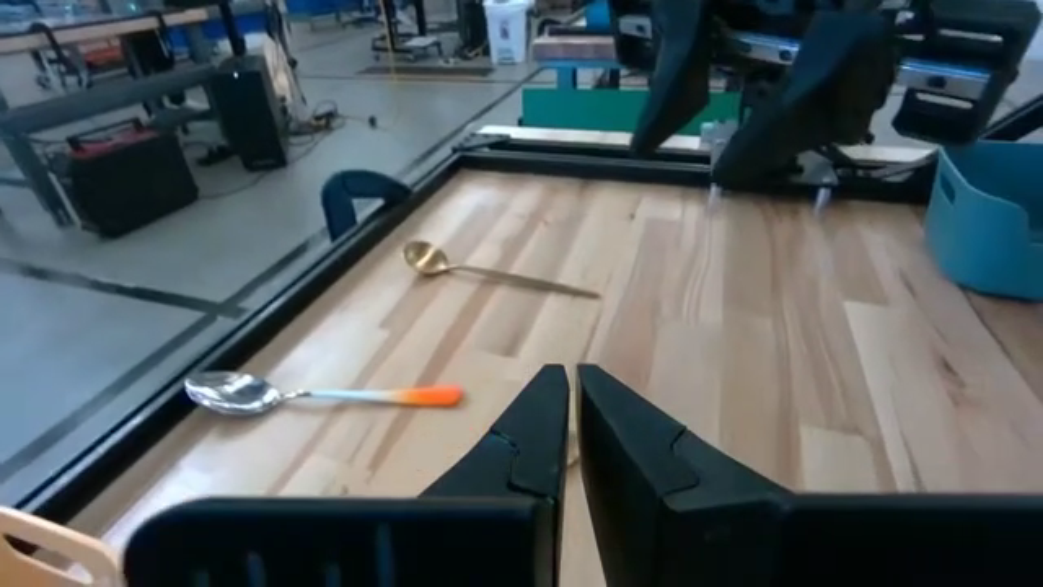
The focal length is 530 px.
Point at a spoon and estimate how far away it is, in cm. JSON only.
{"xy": [237, 393], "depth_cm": 33.0}
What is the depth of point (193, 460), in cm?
30.3
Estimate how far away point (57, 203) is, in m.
2.693
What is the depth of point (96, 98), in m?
2.821
